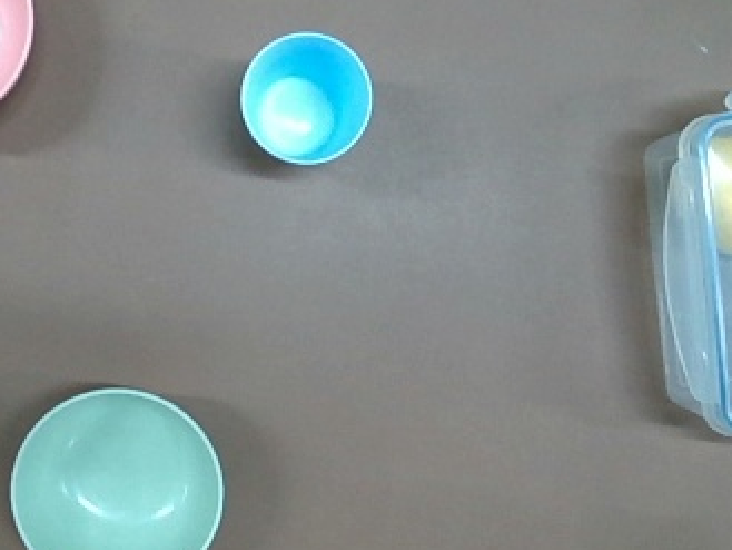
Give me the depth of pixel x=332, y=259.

23.3 inches

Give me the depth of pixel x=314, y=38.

21.0 inches

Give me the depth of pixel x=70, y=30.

21.9 inches

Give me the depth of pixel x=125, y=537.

22.3 inches

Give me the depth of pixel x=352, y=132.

21.1 inches

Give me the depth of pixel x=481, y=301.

24.0 inches

